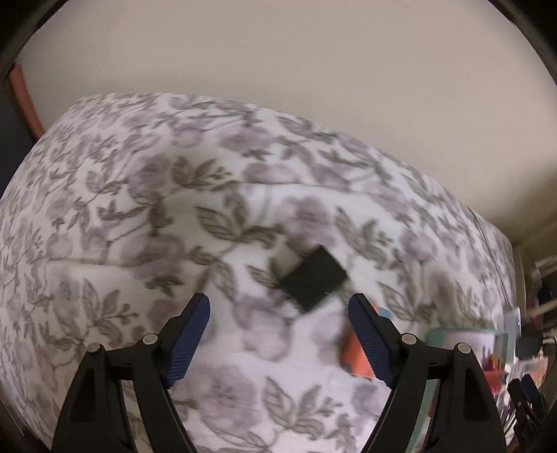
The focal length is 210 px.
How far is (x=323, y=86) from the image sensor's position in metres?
0.260

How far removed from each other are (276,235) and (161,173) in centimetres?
16.6

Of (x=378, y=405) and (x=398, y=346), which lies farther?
(x=378, y=405)

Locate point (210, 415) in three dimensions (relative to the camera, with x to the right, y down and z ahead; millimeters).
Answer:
(-61, 160, 138)

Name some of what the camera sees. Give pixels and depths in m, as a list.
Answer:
- black cube [312,277]: 0.179 m

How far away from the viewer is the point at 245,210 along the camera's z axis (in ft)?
0.738

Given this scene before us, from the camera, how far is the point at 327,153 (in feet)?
0.916

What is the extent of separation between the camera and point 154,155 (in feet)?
0.794

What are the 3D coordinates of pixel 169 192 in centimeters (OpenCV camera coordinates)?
(-12.5, -5.4, 22.2)

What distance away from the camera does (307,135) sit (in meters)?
0.290

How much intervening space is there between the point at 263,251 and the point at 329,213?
0.088 meters

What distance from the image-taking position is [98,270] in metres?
0.170

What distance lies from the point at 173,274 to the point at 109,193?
0.151 meters

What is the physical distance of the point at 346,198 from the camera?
248 mm

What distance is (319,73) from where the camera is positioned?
24.3cm

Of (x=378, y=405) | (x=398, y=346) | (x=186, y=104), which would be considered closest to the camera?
(x=398, y=346)

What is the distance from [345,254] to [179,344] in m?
0.188

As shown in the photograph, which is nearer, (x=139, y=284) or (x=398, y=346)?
(x=398, y=346)
